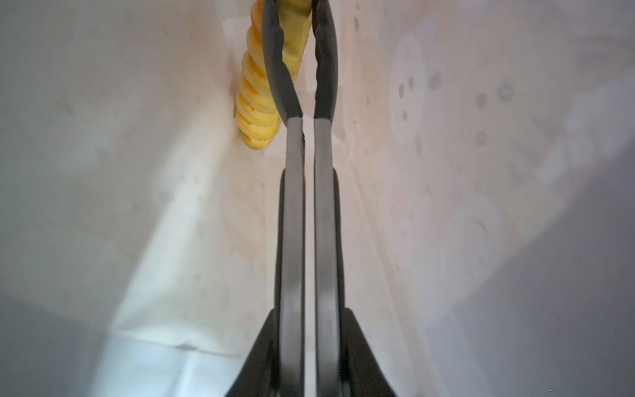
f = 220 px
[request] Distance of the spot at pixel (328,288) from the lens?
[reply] It's about 0.071 meters away.
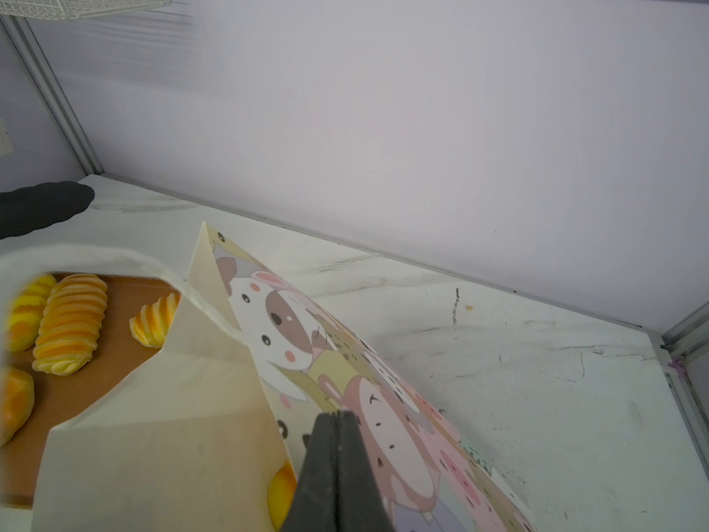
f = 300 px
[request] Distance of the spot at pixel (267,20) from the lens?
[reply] It's about 0.380 meters away.
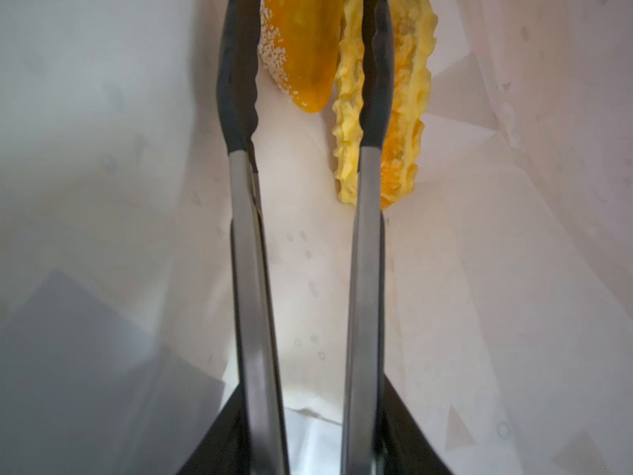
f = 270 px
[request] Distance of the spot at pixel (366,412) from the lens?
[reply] It's about 0.065 meters away.
